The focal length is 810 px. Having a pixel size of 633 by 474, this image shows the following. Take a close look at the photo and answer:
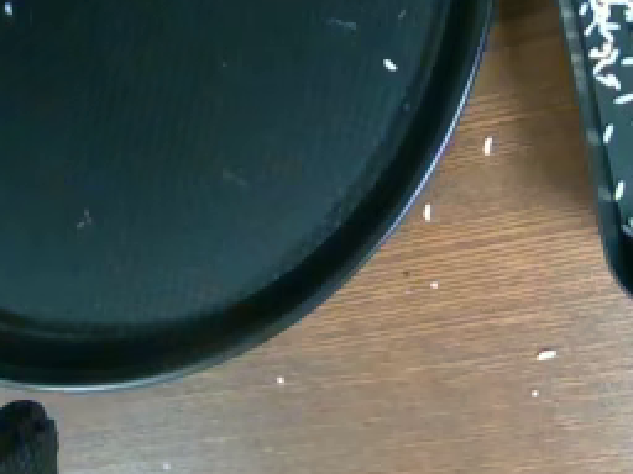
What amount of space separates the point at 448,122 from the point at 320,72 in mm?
56

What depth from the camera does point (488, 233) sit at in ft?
0.994

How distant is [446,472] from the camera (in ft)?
1.082

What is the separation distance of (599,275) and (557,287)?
0.053 ft

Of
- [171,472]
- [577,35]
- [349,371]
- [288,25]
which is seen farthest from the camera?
[171,472]

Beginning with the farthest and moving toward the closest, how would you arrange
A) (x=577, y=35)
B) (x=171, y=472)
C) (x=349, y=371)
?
(x=171, y=472), (x=349, y=371), (x=577, y=35)

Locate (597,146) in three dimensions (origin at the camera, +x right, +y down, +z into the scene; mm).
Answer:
(101, -32, 279)

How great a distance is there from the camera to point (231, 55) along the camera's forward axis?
1.016ft

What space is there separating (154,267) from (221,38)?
0.099m

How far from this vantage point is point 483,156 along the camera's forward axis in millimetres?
296

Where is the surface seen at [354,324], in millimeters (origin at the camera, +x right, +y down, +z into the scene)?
(16, 34, 325)

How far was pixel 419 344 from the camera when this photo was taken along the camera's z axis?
320 mm

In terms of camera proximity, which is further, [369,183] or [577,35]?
[369,183]

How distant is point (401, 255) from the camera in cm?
31.4

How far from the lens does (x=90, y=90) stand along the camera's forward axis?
1.077ft

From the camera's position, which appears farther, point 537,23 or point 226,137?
point 226,137

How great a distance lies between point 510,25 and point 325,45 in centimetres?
6.9

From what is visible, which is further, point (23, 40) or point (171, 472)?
point (171, 472)

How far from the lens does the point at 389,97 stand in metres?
0.297

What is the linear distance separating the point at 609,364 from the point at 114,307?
20.1 cm

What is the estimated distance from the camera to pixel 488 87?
290mm

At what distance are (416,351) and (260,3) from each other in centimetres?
14.9

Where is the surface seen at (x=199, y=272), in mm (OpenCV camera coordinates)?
(-47, 14, 334)
